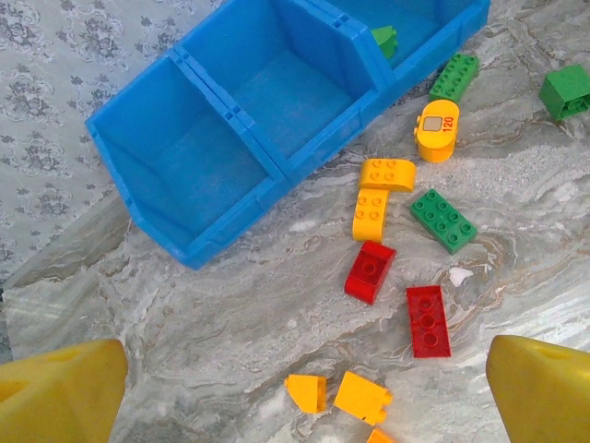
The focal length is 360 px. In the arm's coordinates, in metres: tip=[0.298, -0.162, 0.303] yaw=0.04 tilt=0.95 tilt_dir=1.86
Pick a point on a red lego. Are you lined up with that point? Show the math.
Red lego: pixel (373, 260)
Going straight down, the gripper lands at: (404, 388)
Offset right in the image ~ -0.014 m
Offset up in the image ~ 0.120 m
Image right, in the arm's axes = (cos(yaw), sin(yaw)) = (cos(0.04), sin(0.04)) = (0.999, 0.040)
Image up, in the arm's axes = (-sin(yaw), cos(yaw)) = (-0.040, 0.999)
Move = offset right * image right + offset up * image up = -0.014 * (0.999, 0.040) + 0.120 * (-0.040, 0.999) = (-0.019, 0.119) m
New position = tip + move = (0.298, -0.162) + (-0.019, 0.119) = (0.279, -0.043) m
Length of the move = sqrt((-0.019)**2 + 0.119**2) = 0.121 m
Lined up (within 0.02 m)? 0.121 >= 0.02, so no
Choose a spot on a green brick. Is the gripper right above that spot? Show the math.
Green brick: pixel (452, 230)
Going straight down, the gripper lands at: (404, 388)
Offset right in the image ~ 0.066 m
Offset up in the image ~ 0.142 m
Image right, in the arm's axes = (cos(yaw), sin(yaw)) = (cos(0.04), sin(0.04)) = (0.999, 0.040)
Image up, in the arm's axes = (-sin(yaw), cos(yaw)) = (-0.040, 0.999)
Move = offset right * image right + offset up * image up = 0.066 * (0.999, 0.040) + 0.142 * (-0.040, 0.999) = (0.060, 0.144) m
New position = tip + move = (0.298, -0.162) + (0.060, 0.144) = (0.358, -0.018) m
Length of the move = sqrt(0.060**2 + 0.144**2) = 0.156 m
Lined up (within 0.02 m)? 0.156 >= 0.02, so no
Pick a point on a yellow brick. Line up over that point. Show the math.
Yellow brick: pixel (392, 174)
Going straight down, the gripper lands at: (404, 388)
Offset right in the image ~ 0.016 m (measured in the arm's xy plane; from this camera angle, the point appears left of the landing spot)
Offset up in the image ~ 0.215 m
Image right, in the arm's axes = (cos(yaw), sin(yaw)) = (cos(0.04), sin(0.04)) = (0.999, 0.040)
Image up, in the arm's axes = (-sin(yaw), cos(yaw)) = (-0.040, 0.999)
Move = offset right * image right + offset up * image up = 0.016 * (0.999, 0.040) + 0.215 * (-0.040, 0.999) = (0.007, 0.215) m
New position = tip + move = (0.298, -0.162) + (0.007, 0.215) = (0.305, 0.053) m
Length of the move = sqrt(0.007**2 + 0.215**2) = 0.215 m
Lined up already (within 0.02 m)? 0.215 >= 0.02, so no
